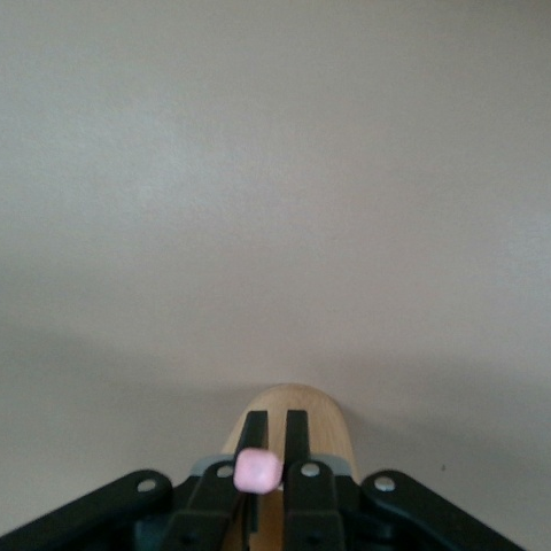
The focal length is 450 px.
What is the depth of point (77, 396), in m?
0.31
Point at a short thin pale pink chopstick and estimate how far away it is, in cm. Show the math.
Location: (257, 472)
Edge pixels: (234, 468), (282, 474)
Apparent size = √((282 − 234)² + (474 − 468)²) = 48 px
Actual size ≈ 1.3 cm
Depth = focal length × actual size / apparent size = 450 × 1.3 / 48 = 12.2 cm
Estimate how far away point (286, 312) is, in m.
0.30
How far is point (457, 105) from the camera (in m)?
0.29
